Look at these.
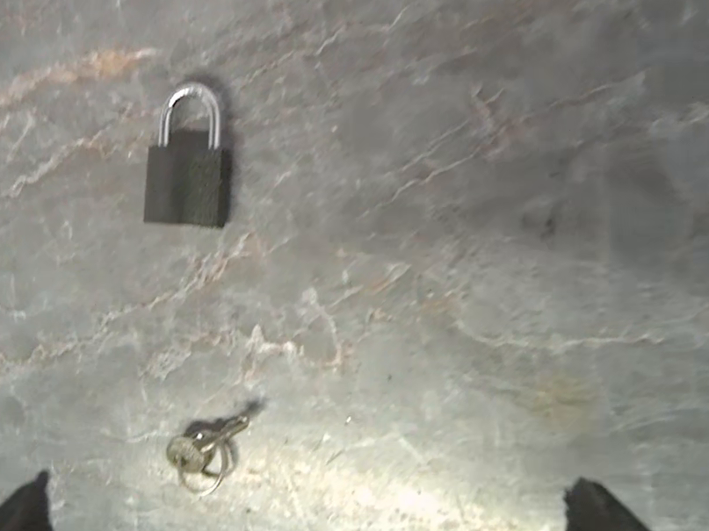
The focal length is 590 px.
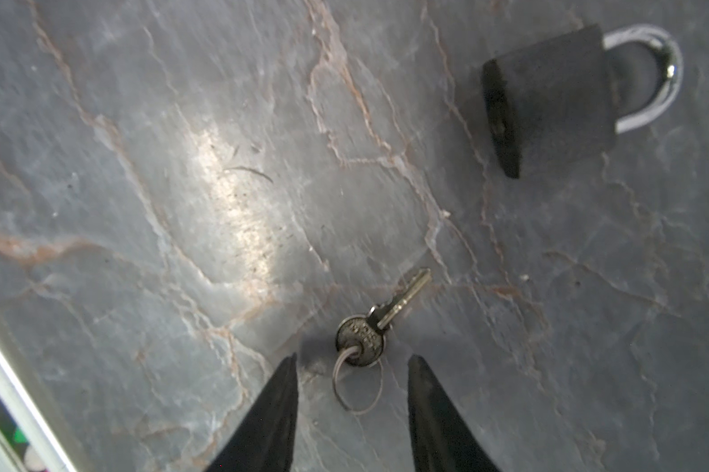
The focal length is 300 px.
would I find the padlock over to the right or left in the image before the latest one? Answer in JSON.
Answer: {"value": "left"}
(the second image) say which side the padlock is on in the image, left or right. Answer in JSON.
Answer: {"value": "right"}
